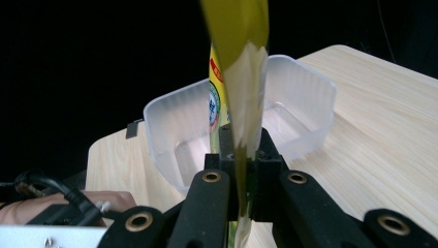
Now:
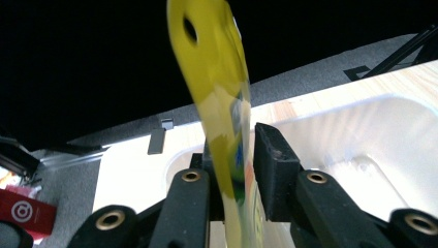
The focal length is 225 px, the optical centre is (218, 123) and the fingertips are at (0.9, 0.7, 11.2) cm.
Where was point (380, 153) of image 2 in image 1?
[287, 100]
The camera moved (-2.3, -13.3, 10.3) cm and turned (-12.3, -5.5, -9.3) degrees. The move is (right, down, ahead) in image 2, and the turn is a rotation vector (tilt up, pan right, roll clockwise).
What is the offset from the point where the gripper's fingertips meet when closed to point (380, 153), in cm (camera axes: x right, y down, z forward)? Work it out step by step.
Same point in image 1: (287, 100)
Lens distortion: small
Without the rotation = (287, 100) rotated by (12.3, 5.5, 9.3) degrees = (322, 62)
Parallax in y = 62 − 153 = -91 px
Pixels from centre = 62 − 123 = -61 px
Depth = (focal length × move down − pixels from centre × move ahead) / parallax = (225 × (-13.3) − (-61) × 10.3) / (-91) = (-2992.5 − (-628.3)) / (-91) = -2364.2 / (-91) = 26.0 cm
Right of the camera ≈ 18.9 cm
Down from the camera ≈ 3.4 cm
Offset = (right, down, depth) − fingertips = (18.9, 3.4, 26.0) − (0.9, 0.7, 11.2) = (18.0, 2.7, 14.8) cm
Between the fingers? no
